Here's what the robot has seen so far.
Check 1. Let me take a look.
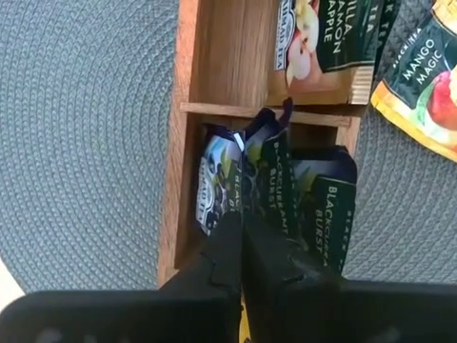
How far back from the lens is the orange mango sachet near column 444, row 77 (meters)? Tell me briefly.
That's 0.161 metres.
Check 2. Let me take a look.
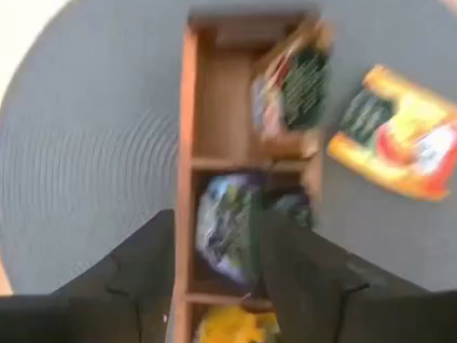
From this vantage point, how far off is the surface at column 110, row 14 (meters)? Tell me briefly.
Estimated at 0.254 metres.
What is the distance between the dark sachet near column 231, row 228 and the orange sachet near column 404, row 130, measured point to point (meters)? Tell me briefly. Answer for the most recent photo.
My estimate is 0.130 metres.
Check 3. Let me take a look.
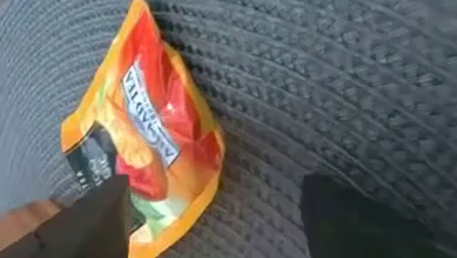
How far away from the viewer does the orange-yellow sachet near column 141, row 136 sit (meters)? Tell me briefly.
About 0.127 metres from the camera.
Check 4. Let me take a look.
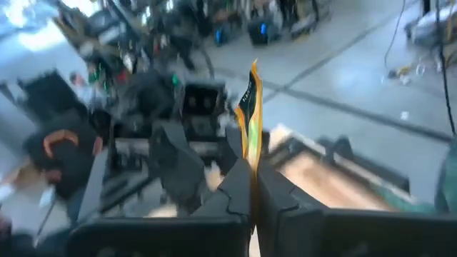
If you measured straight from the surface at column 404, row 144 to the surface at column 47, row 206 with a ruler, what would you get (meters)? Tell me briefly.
It's about 2.627 metres.
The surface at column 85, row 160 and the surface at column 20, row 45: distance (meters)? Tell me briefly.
3.696 metres
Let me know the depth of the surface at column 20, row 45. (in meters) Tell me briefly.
That's 4.082 metres.
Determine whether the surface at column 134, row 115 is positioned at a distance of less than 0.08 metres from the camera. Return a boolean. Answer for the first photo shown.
false
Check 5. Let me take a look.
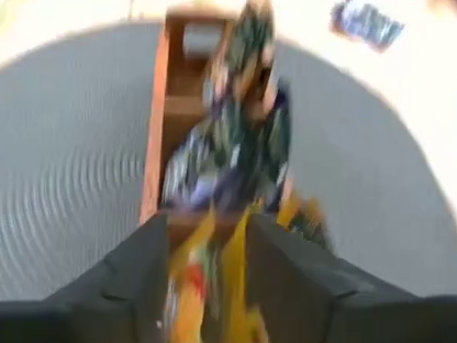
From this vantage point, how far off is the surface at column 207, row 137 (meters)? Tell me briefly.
Roughly 0.198 metres.
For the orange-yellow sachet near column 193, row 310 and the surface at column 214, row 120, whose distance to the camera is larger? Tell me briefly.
The surface at column 214, row 120 lies farther out.
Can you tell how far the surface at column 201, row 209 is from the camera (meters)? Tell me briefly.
About 0.180 metres.
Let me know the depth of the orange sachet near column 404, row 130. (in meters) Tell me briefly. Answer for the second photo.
Around 0.235 metres.
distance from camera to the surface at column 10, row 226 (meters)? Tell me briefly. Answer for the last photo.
Looks like 0.201 metres.
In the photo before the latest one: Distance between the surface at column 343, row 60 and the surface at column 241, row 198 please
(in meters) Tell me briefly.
approx 3.346 metres
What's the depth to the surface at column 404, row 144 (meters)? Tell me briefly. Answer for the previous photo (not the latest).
Maybe 1.565 metres.
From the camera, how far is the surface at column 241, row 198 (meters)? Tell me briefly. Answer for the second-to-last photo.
Somewhere near 0.068 metres.
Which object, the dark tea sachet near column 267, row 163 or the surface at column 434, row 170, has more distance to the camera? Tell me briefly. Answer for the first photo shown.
The surface at column 434, row 170 is deeper.
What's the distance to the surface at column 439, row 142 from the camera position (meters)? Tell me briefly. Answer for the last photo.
0.310 metres from the camera.
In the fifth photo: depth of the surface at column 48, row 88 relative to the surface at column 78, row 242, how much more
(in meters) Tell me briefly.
My estimate is 0.069 metres.
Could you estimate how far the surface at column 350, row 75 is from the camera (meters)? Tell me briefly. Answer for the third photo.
The camera is 0.101 metres from the surface at column 350, row 75.
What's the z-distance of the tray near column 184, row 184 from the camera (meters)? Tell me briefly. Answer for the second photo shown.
It's about 0.201 metres away.
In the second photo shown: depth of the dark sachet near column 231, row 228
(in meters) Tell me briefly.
0.194 metres from the camera.
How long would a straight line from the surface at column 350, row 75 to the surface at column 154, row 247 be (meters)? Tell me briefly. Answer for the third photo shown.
I get 0.081 metres.
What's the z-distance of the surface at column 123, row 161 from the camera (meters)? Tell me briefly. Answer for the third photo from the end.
Maybe 0.137 metres.
